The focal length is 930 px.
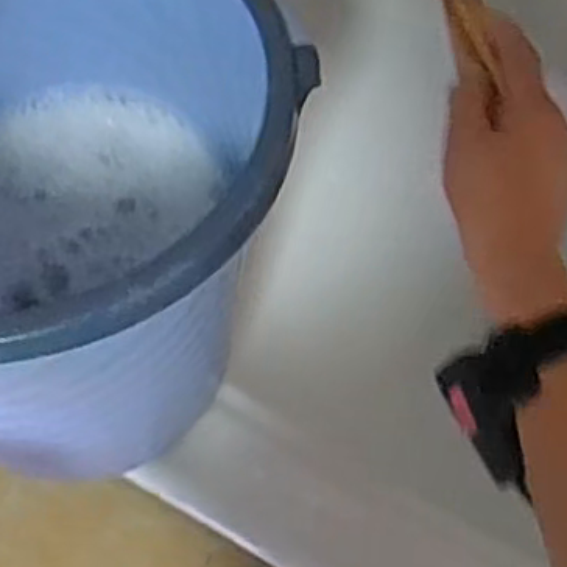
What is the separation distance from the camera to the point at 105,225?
1.677 ft

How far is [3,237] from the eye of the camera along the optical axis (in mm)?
518

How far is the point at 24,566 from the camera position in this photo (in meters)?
1.383

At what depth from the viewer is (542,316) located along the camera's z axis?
417 millimetres

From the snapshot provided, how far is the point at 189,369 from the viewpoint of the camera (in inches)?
22.00

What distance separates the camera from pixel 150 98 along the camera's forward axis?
521 millimetres

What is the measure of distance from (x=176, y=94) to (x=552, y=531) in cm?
29.7

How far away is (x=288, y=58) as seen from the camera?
393mm

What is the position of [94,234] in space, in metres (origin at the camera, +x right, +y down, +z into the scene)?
(-0.099, -0.027, 0.511)

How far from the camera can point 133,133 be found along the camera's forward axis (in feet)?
1.703

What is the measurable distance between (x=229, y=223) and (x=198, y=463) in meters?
0.268

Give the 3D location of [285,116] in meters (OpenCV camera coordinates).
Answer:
(0.001, -0.069, 0.381)

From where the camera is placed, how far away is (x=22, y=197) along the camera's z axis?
520 mm

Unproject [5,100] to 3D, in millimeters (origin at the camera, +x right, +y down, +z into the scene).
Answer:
(-148, -100, 522)
